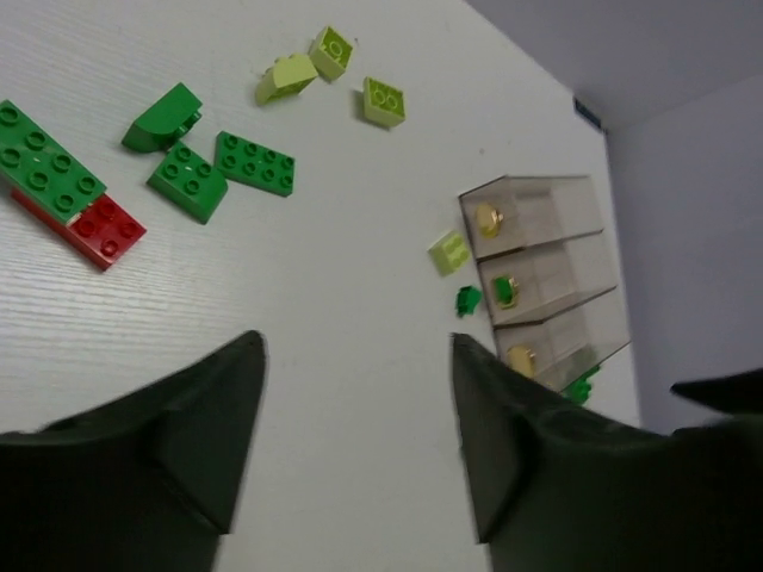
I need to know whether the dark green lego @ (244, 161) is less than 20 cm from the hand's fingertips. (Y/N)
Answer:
N.
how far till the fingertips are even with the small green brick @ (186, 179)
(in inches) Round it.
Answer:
About 7 in.
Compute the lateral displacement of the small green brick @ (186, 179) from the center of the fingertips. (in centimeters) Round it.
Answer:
Left 12 cm.
